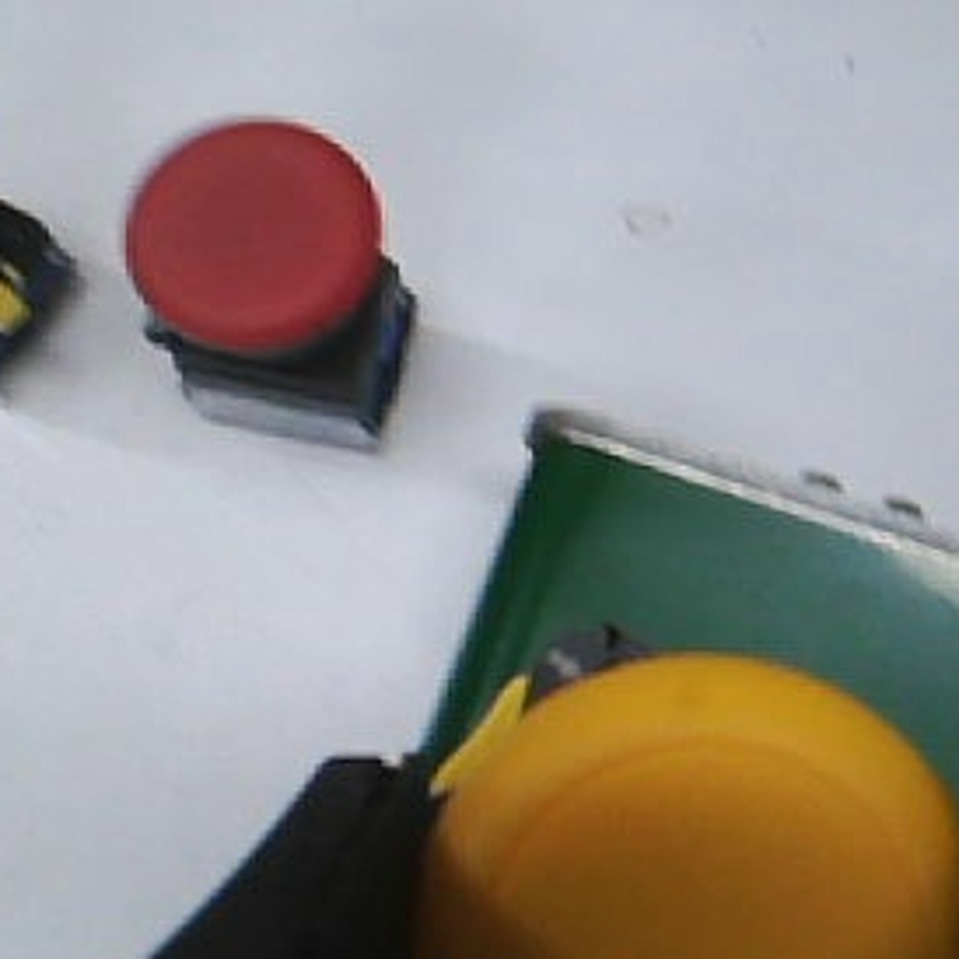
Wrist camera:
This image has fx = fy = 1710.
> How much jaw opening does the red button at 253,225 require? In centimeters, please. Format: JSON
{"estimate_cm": 3.7}
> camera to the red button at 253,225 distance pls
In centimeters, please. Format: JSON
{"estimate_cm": 25.8}
